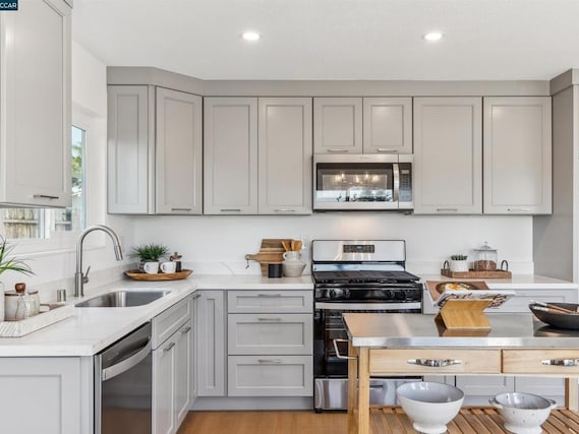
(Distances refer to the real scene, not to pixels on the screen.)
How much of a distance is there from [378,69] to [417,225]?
133cm

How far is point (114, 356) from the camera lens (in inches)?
69.5

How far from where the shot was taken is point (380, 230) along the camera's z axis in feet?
12.8

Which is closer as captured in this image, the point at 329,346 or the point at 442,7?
the point at 442,7

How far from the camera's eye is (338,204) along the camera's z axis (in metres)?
3.53

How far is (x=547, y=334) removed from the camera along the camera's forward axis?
1665mm

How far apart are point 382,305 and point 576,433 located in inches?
60.9

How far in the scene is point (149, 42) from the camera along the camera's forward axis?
2866mm

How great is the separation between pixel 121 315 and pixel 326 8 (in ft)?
5.85

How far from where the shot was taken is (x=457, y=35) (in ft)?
8.87

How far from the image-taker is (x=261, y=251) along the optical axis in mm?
3874

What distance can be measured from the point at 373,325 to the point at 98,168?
2.38 m

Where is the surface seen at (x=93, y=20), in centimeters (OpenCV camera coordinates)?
(-106, -106, 256)

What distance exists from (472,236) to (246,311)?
78.6 inches

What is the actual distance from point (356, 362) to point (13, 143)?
1.57m

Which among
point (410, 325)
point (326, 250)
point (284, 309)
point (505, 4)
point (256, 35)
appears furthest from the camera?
point (326, 250)

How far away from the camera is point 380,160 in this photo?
352cm

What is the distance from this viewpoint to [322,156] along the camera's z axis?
3532mm

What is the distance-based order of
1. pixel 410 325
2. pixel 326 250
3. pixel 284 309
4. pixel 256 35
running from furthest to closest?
pixel 326 250
pixel 284 309
pixel 256 35
pixel 410 325

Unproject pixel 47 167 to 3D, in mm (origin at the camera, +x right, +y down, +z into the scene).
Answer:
(-1002, -206, 1973)

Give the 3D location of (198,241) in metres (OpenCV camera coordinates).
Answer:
(-0.75, 0.20, 3.93)

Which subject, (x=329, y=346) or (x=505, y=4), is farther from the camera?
(x=329, y=346)

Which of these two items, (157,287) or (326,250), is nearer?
(157,287)
